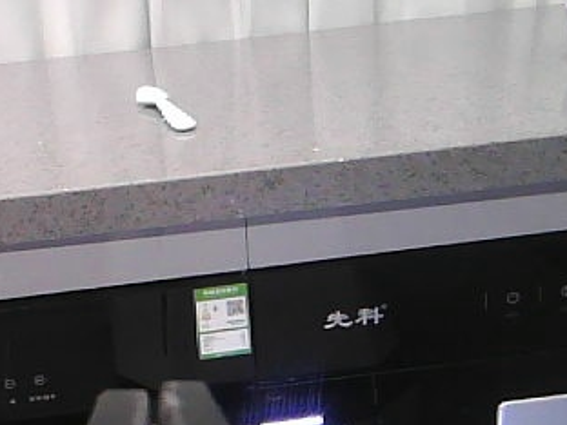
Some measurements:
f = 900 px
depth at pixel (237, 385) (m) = 0.772
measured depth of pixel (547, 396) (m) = 0.842
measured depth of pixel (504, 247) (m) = 0.784
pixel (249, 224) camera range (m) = 0.725
